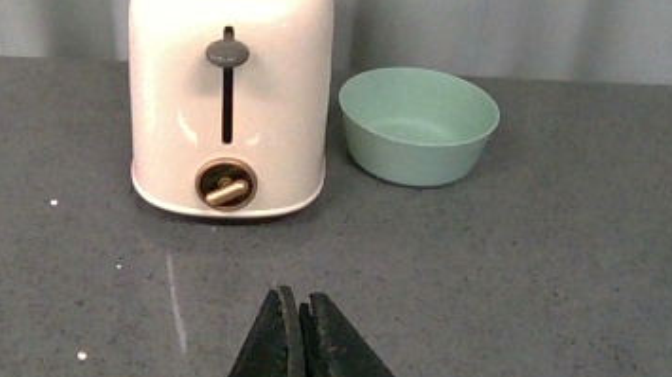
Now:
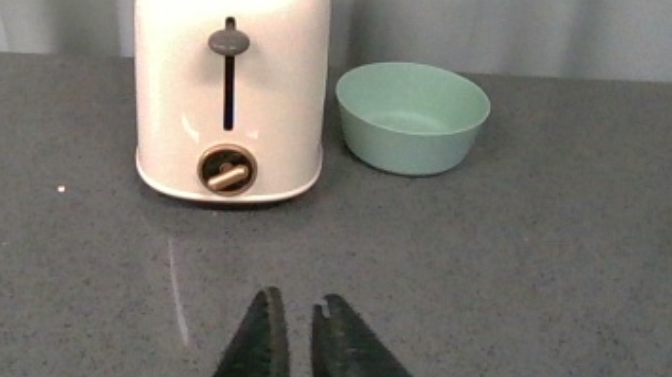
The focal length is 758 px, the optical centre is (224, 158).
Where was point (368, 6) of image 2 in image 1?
[371, 8]
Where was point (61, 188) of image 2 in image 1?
[54, 202]
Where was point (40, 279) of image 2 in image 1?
[31, 300]
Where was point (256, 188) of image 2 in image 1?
[256, 203]
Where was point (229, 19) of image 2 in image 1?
[228, 29]
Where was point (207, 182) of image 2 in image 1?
[205, 197]
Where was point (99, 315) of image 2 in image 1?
[92, 339]
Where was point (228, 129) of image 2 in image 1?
[226, 143]
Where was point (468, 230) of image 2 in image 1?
[477, 245]
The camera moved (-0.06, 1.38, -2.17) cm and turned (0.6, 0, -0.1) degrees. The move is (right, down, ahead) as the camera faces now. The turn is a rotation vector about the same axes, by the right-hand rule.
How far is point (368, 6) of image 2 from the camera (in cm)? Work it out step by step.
In image 1: (371, 8)
Lens distortion: small
Without the rotation = (371, 8) rotated by (-0.6, 0, 0.1) degrees = (371, 16)
Parallax in y = 16 − 6 = 10 px
Pixels from centre = 16 − 158 = -142 px
Depth = (focal length × move down − pixels from centre × move ahead) ÷ parallax = (758 × 1.38 − (-142) × (-2.17)) ÷ 10 = (1046.04 − 308.14) ÷ 10 = 737.9 ÷ 10 = 73.8 cm
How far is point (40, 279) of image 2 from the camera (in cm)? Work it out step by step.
In image 1: (31, 300)
Lens distortion: small
Without the rotation = (31, 300) rotated by (-0.6, 0, 0.1) degrees = (30, 308)
Parallax in y = 308 − 279 = 29 px
Pixels from centre = 308 − 158 = 150 px
Depth = (focal length × move down − pixels from centre × move ahead) ÷ parallax = (758 × 1.38 − 150 × (-2.17)) ÷ 29 = (1046.04 − (-325.5)) ÷ 29 = 1371.54 ÷ 29 = 47.3 cm
